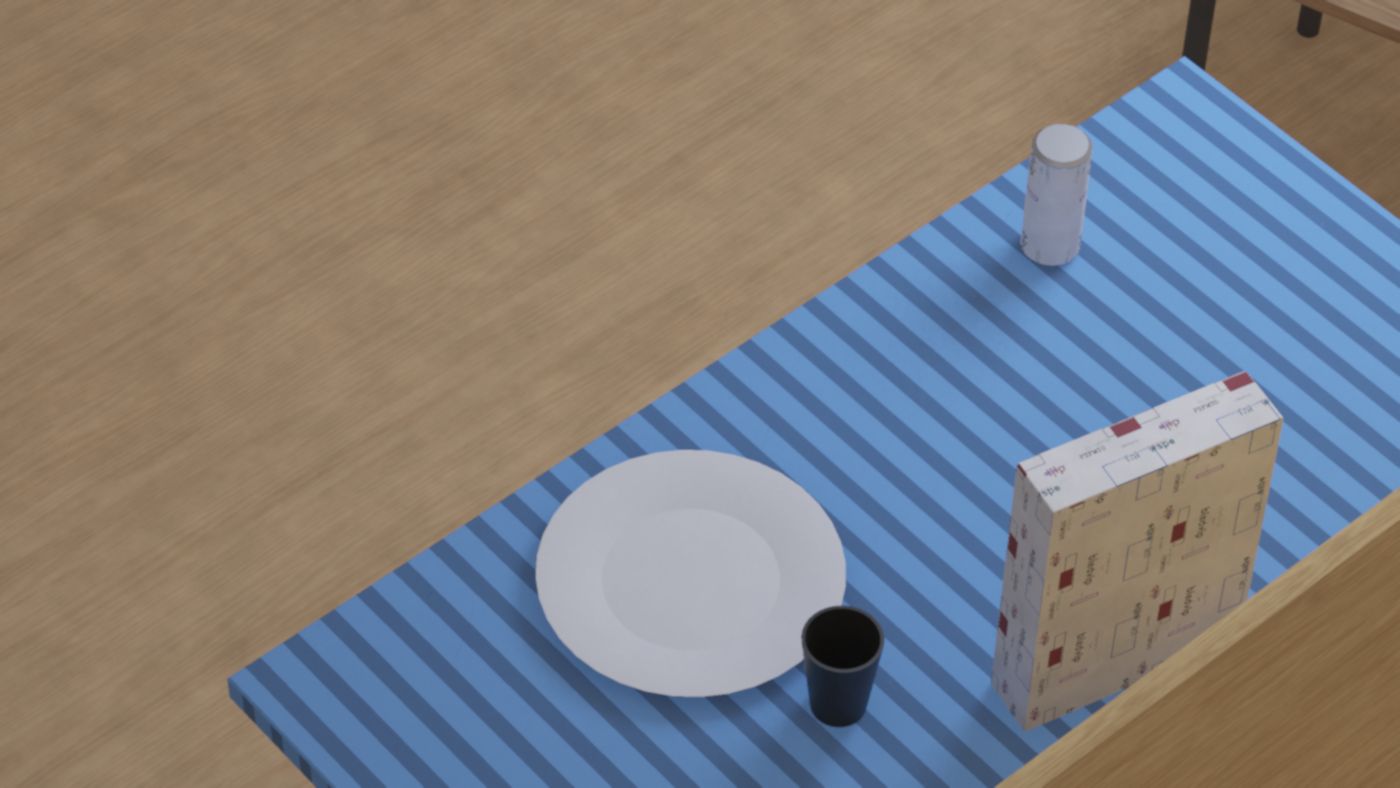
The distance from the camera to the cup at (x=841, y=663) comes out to 315 centimetres.
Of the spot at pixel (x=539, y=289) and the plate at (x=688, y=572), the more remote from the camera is the spot at pixel (x=539, y=289).
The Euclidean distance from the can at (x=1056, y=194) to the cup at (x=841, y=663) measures 50 centimetres.
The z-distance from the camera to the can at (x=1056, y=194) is 338 centimetres.
